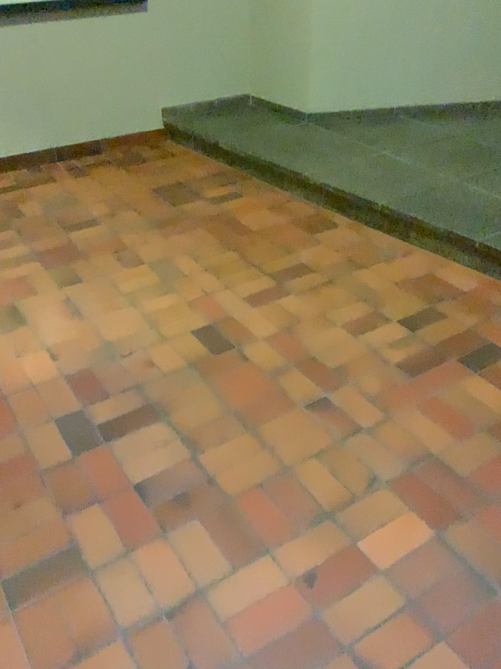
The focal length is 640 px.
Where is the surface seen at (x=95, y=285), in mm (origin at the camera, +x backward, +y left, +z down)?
(-2816, 681, -214)

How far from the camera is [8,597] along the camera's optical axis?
1578mm

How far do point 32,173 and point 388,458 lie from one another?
2.99 m

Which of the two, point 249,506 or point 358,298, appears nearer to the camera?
point 249,506

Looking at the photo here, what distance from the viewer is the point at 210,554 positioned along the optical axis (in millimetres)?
1660

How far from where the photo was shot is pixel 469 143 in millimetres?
3869

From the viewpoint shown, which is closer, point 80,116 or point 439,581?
point 439,581

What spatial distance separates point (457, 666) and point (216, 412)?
3.34 ft

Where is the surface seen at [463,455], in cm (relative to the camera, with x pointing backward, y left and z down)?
(-194, -65, 36)

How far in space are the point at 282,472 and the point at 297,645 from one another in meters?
0.52

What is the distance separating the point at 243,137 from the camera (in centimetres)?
403

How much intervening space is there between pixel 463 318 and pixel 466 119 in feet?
7.45

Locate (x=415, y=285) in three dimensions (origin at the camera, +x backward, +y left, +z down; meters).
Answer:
(-2.77, -0.72, -0.21)

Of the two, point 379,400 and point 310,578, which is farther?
point 379,400

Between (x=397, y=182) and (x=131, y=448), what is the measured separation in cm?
211

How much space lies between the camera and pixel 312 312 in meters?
2.60

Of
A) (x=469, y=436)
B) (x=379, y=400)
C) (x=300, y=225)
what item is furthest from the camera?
(x=300, y=225)

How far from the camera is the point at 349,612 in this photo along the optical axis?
1.52m

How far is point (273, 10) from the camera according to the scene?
4.16 meters

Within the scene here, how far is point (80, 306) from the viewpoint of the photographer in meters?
2.67

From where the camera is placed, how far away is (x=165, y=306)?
8.72 ft

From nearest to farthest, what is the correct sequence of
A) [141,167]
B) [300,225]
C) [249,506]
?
[249,506] < [300,225] < [141,167]

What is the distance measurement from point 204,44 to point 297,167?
1352 mm
